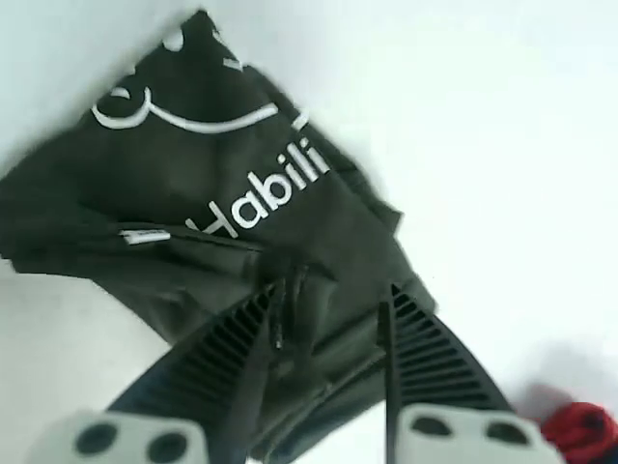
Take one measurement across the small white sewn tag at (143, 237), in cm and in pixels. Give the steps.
True size ≈ 2.0 cm
Edge pixels: (123, 238), (170, 236)
Size in the image = √((170 - 123)² + (238 - 236)²) = 47 px
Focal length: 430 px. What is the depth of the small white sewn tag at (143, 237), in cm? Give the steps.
Distance = focal length · true size / size in the image = 430 · 2.0 / 47 = 18.3 cm
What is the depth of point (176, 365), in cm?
9.4
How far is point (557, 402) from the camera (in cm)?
24.3
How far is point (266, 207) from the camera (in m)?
0.193
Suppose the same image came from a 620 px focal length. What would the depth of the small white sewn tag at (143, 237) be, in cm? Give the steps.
Distance = focal length · true size / size in the image = 620 · 2.0 / 47 = 26.4 cm
